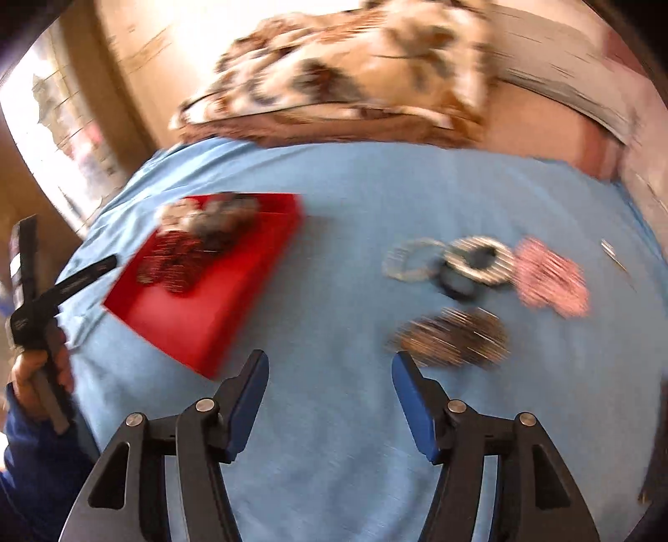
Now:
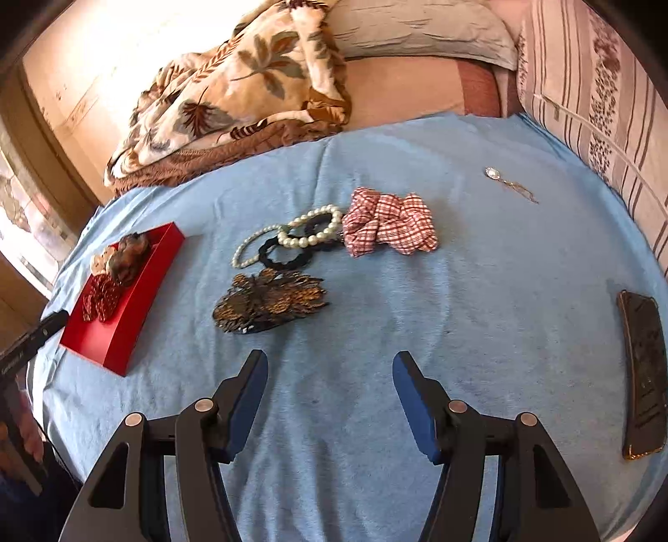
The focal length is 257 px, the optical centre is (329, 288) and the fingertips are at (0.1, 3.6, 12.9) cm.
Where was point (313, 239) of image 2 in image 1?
[487, 275]
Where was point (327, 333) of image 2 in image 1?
[510, 380]
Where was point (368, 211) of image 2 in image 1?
[541, 265]
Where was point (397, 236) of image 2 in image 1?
[560, 297]
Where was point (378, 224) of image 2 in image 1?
[548, 281]
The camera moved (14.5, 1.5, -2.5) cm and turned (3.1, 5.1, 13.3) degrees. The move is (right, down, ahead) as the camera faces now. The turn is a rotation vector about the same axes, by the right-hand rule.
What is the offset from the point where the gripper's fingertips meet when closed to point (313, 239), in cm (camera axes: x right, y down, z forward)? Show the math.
Same point in image 1: (487, 275)
Lens distortion: too large to triangulate
Depth by eye ≈ 24.8 cm
Right of the camera = (x - centre x) · depth / focal length = (313 - 329) · 24.8 / 257 = -1.5 cm
Down from the camera = (y - centre y) · depth / focal length = (239 - 288) · 24.8 / 257 = -4.7 cm
From the fingertips = (right, down, depth) - fingertips = (-1.5, -4.7, 24.8) - (0.1, 3.6, 12.9) = (-1.6, -8.3, 11.9) cm
Between the fingers? no
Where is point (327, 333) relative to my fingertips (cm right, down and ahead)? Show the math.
Same point in image 1: (510, 380)
Lens distortion: too large to triangulate
Depth by eye ≈ 19.9 cm
Right of the camera = (x - centre x) · depth / focal length = (327 - 329) · 19.9 / 257 = -0.2 cm
Down from the camera = (y - centre y) · depth / focal length = (333 - 288) · 19.9 / 257 = 3.5 cm
From the fingertips = (right, down, depth) - fingertips = (-0.2, 3.5, 19.9) - (0.1, 3.6, 12.9) = (-0.3, -0.1, 7.0) cm
Between the fingers? no
